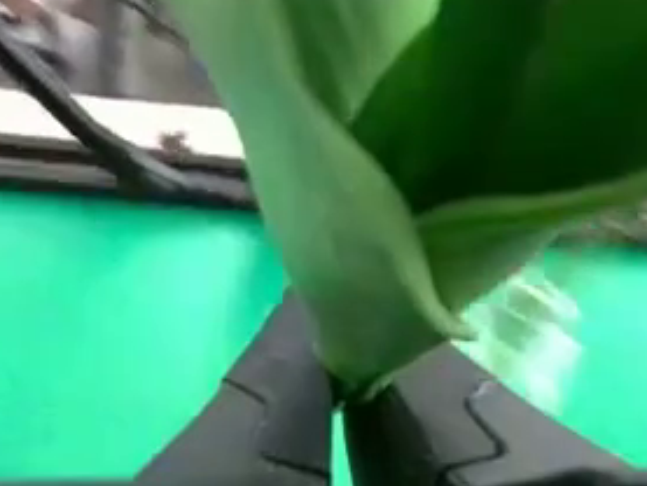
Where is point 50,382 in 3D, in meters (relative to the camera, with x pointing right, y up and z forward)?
(-0.183, -0.093, 0.497)

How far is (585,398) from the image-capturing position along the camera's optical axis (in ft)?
1.84

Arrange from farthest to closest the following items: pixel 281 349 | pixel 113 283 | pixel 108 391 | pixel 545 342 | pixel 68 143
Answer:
pixel 68 143
pixel 113 283
pixel 108 391
pixel 545 342
pixel 281 349

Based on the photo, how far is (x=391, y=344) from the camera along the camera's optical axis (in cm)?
8.1

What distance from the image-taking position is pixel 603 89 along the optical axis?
7.3 cm

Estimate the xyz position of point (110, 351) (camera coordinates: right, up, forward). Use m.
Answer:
(-0.151, -0.077, 0.530)

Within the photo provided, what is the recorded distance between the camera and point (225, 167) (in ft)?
2.31

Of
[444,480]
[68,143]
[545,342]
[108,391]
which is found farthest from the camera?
[68,143]

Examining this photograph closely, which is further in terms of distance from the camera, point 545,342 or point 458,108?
point 545,342

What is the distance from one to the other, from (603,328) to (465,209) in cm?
59.5

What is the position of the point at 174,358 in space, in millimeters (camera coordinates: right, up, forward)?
(-106, -81, 533)

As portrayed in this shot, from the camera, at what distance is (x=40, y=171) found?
2.173ft

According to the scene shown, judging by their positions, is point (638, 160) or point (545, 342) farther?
point (545, 342)

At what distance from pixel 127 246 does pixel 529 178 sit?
57.6cm

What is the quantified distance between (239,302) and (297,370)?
519 millimetres

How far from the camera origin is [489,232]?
0.08 m

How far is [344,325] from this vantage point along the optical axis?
8.0 centimetres

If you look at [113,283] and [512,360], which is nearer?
[512,360]

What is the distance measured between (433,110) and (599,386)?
0.55 meters

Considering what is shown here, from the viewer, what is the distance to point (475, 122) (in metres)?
0.07

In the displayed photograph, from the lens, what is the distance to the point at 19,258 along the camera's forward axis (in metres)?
0.59

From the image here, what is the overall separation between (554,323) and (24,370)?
1.103ft
